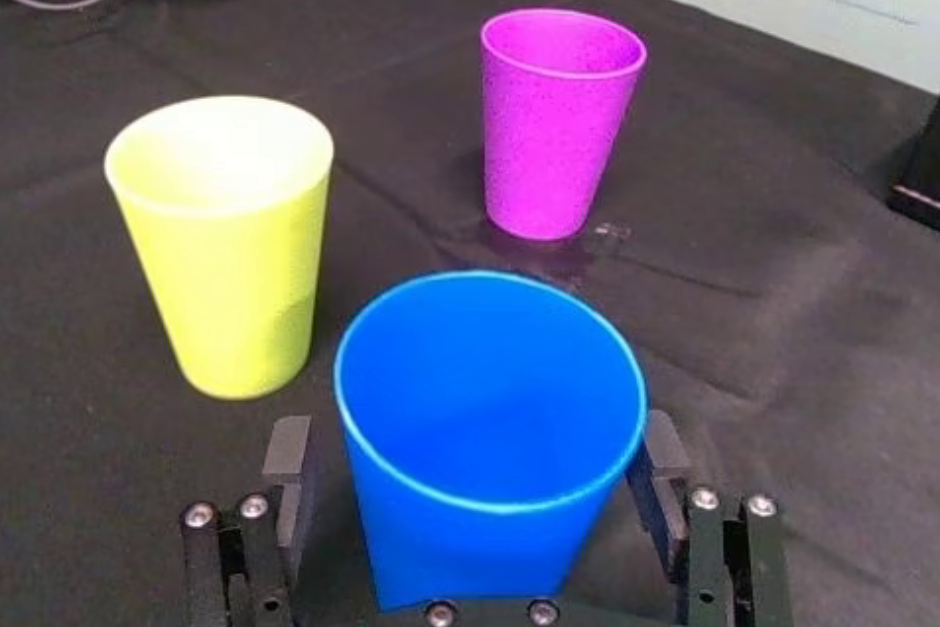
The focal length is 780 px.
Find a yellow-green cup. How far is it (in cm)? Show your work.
Location: (215, 178)
Edges: (196, 98), (299, 367)
Size in pixels = sqrt((299 - 196)**2 + (367 - 98)**2) = 288 px
Real size ~ 9.3 cm
Depth = focal length * real size / size in pixels = 780 * 9.3 / 288 = 25.2 cm
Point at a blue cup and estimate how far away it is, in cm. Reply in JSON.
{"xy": [491, 401], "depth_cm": 19.0}
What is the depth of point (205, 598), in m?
0.14
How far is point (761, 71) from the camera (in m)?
0.48
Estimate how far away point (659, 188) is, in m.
0.37
